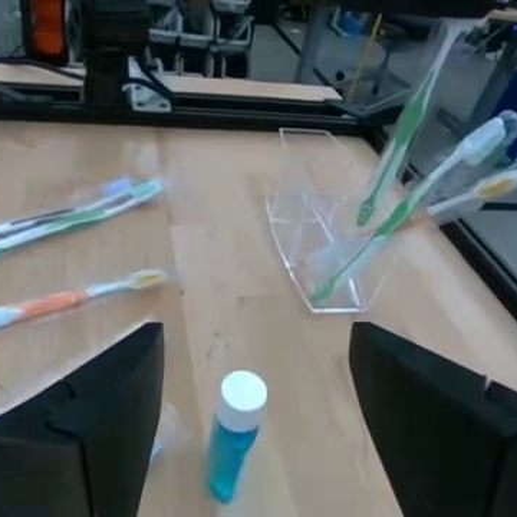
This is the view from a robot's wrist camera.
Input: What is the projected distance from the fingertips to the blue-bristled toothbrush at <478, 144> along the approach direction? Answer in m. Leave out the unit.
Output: 0.199
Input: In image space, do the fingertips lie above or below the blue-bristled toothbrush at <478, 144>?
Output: below
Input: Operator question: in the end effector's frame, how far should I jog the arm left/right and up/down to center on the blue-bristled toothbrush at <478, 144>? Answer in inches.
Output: right: 6.1 and up: 0.9
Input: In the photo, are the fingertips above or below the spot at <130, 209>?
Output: below
